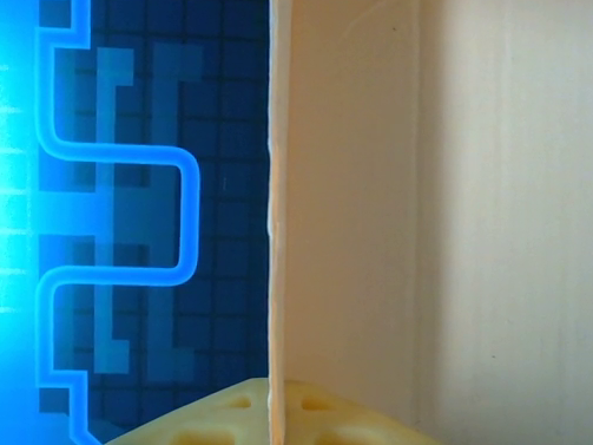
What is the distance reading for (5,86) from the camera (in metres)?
0.409

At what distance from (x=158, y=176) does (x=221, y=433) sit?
1.270ft

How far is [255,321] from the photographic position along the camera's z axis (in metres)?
0.447

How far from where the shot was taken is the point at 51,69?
41.4 centimetres

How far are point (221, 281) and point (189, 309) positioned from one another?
1.64 inches

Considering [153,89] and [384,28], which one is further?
[153,89]

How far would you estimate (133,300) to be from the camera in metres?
0.433

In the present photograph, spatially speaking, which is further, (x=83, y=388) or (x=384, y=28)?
(x=83, y=388)

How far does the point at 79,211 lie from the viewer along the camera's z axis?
423mm

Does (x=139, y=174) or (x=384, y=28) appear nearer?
(x=384, y=28)

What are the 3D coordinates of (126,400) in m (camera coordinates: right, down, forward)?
(-0.167, 0.175, 0.437)

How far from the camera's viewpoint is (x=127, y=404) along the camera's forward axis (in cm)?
43.7

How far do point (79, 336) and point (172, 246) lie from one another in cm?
12.7

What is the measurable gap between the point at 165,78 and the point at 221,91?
0.173 feet

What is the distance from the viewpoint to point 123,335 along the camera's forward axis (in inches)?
17.06

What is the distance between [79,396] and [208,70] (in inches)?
13.30

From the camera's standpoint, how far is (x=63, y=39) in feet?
1.356

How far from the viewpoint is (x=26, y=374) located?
42.4cm

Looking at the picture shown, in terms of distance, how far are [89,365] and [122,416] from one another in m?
0.060

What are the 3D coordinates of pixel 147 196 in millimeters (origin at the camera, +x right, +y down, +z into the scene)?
(-141, -24, 430)

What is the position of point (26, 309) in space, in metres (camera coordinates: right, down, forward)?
(-0.259, 0.083, 0.421)
